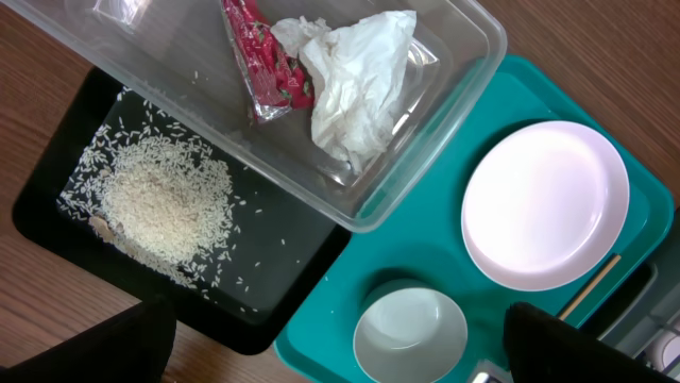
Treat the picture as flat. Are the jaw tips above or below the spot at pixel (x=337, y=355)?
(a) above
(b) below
(a) above
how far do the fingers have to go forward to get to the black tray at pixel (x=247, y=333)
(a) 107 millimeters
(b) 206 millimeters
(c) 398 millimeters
(b) 206 millimeters
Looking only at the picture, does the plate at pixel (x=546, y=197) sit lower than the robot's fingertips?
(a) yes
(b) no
(b) no
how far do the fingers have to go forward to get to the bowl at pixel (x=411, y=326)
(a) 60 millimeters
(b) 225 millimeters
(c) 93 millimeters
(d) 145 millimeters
(b) 225 millimeters
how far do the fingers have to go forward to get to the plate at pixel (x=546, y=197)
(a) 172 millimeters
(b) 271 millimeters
(b) 271 millimeters
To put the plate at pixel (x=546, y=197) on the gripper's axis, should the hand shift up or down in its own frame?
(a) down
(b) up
(a) down
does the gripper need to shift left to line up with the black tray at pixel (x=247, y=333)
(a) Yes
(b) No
(a) Yes
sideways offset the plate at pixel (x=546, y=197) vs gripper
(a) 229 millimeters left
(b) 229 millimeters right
(b) 229 millimeters right
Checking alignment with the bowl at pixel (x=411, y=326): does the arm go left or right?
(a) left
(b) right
(b) right
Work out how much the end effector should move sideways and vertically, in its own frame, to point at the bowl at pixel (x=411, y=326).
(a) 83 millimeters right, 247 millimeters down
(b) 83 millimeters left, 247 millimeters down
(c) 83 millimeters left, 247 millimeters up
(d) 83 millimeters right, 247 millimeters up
(a) 83 millimeters right, 247 millimeters down
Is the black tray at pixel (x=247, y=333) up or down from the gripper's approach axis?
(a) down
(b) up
(a) down
